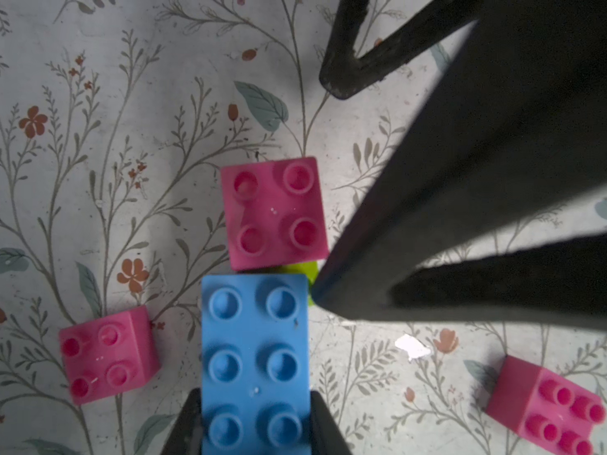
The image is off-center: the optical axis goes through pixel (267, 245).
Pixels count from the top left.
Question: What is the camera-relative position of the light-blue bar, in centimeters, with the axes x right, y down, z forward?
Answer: (-0.4, 3.2, 8.1)

